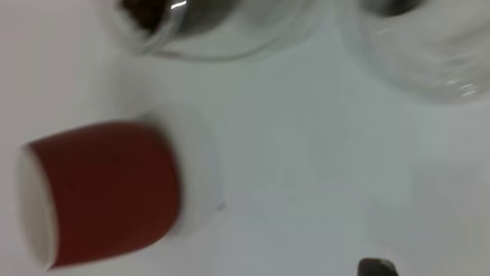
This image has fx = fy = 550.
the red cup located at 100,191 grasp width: 11.4 centimetres.
